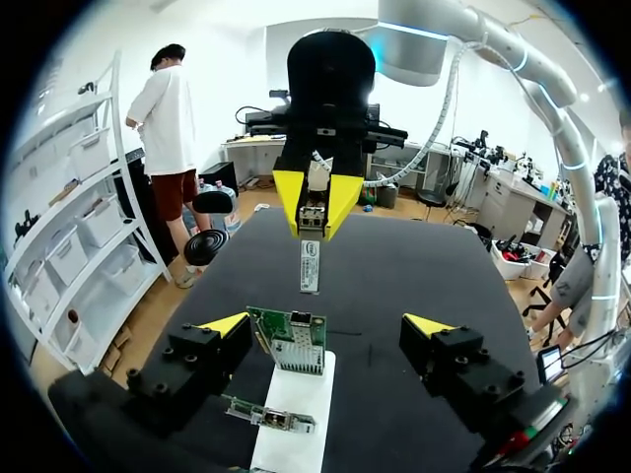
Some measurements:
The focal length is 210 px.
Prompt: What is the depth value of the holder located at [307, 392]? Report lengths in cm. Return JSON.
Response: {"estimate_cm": 21.0}

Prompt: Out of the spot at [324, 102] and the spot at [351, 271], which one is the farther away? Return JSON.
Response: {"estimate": "spot at [351, 271]"}

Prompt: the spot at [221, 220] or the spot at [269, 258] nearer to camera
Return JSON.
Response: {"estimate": "spot at [269, 258]"}

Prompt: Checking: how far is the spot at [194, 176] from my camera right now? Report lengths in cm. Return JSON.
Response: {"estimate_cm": 113.3}

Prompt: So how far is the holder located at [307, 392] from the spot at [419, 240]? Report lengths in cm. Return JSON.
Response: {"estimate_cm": 42.5}

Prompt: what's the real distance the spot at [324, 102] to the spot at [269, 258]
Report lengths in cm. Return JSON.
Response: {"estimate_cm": 34.3}

